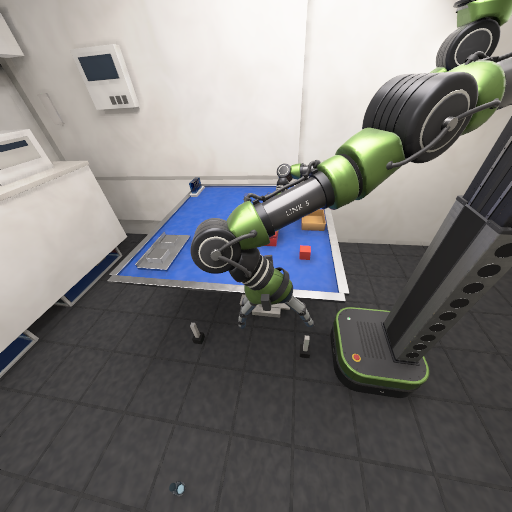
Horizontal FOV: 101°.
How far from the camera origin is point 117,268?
104.1 centimetres

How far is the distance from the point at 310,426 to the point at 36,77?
139.63 inches

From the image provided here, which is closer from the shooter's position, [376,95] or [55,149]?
[376,95]

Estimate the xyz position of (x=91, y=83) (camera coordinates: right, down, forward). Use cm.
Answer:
(-141.2, -148.0, 181.2)

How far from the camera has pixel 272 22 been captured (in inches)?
57.59

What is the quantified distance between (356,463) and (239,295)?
4.394 ft

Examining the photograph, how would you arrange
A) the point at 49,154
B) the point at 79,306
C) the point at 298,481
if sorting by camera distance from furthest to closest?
the point at 49,154, the point at 79,306, the point at 298,481

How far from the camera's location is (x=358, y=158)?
0.29 meters

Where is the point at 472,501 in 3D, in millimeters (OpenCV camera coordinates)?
(1004, 1138, 979)

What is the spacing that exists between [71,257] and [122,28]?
1.90 meters

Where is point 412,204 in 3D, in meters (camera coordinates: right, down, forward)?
(1.580, -0.520, 2.131)

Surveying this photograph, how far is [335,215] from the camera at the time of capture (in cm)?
234.1

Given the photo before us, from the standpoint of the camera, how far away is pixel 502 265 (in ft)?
2.37

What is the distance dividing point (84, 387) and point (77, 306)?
2.891 feet

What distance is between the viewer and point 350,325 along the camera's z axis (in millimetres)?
1416

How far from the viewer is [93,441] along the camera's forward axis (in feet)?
4.06

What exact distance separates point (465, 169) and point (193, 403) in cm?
287.4

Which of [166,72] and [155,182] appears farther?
[155,182]

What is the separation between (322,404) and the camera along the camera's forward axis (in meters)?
1.30

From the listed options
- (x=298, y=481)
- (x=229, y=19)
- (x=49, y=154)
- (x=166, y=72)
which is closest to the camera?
(x=298, y=481)

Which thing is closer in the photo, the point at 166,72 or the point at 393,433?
the point at 393,433

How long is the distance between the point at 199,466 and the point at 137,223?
2.69m

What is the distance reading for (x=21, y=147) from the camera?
5.441 feet
